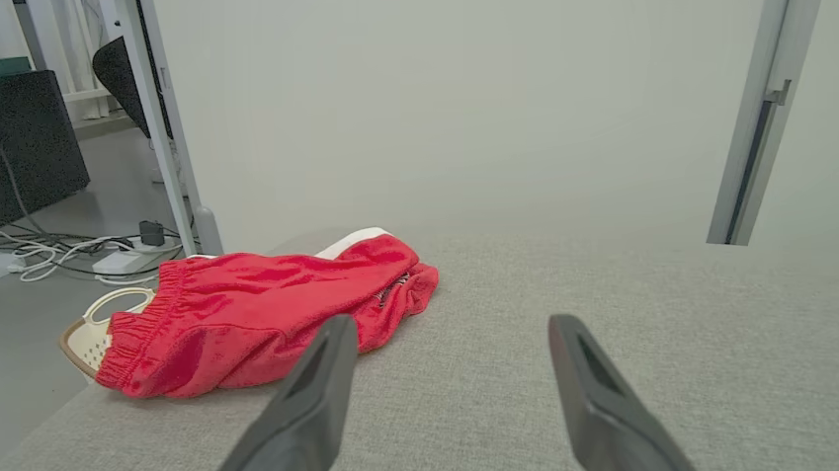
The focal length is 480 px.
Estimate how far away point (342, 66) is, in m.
0.792
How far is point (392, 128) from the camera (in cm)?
82.4
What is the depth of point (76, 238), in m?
1.384
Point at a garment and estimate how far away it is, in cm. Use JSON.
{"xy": [255, 313], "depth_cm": 27.5}
